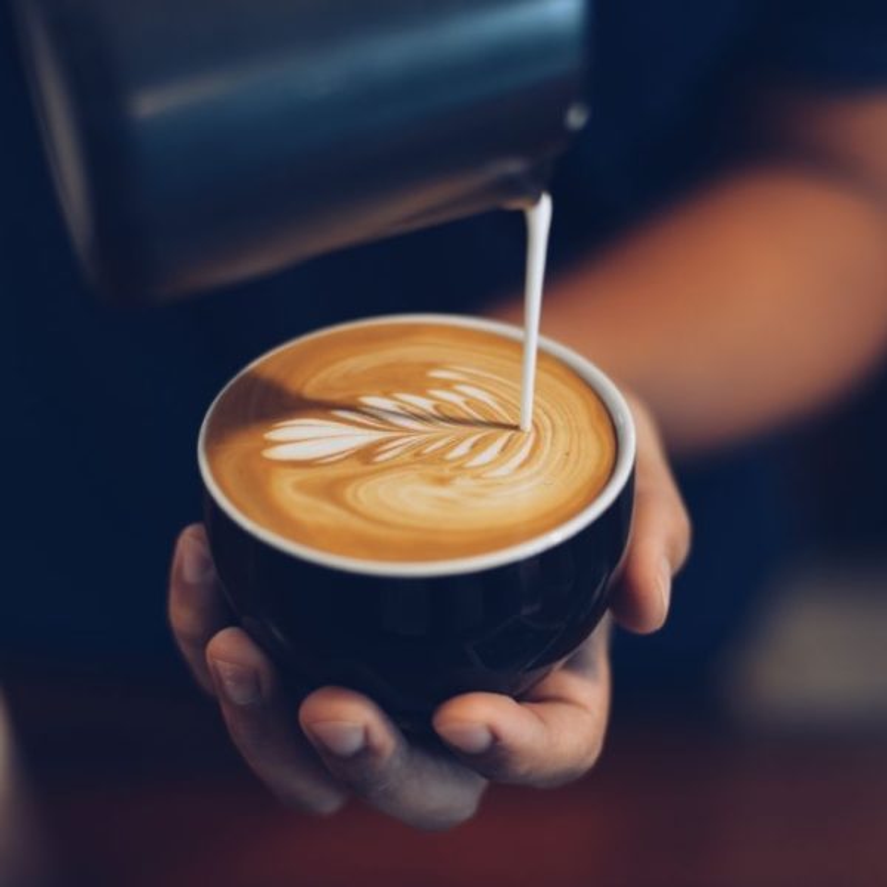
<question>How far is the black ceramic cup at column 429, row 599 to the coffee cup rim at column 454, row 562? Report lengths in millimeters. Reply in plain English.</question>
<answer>~10 millimeters</answer>
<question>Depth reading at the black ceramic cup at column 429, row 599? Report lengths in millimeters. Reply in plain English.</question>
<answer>I'd estimate 391 millimeters.</answer>
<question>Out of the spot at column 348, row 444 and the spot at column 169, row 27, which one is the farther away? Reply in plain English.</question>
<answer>That's the spot at column 348, row 444.</answer>
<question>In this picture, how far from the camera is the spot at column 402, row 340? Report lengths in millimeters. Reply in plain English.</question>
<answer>The depth is 481 millimeters.</answer>
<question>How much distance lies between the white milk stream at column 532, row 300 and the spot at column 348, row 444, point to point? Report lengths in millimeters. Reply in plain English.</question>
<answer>The distance is about 60 millimeters.</answer>
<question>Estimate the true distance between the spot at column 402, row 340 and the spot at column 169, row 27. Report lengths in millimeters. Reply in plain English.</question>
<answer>About 165 millimeters, straight-line.</answer>
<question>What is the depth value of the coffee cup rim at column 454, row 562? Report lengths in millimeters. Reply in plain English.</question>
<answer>That's 390 millimeters.</answer>
